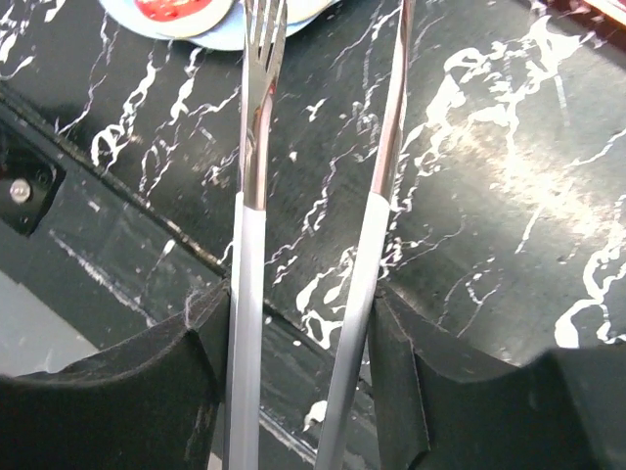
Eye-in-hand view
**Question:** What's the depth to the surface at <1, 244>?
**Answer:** approximately 377 millimetres

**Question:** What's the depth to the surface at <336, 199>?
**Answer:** approximately 289 millimetres

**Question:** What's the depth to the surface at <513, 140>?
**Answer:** approximately 256 millimetres

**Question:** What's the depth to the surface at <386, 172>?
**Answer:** approximately 131 millimetres

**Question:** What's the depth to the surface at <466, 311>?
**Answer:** approximately 271 millimetres

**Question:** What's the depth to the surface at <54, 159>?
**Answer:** approximately 357 millimetres

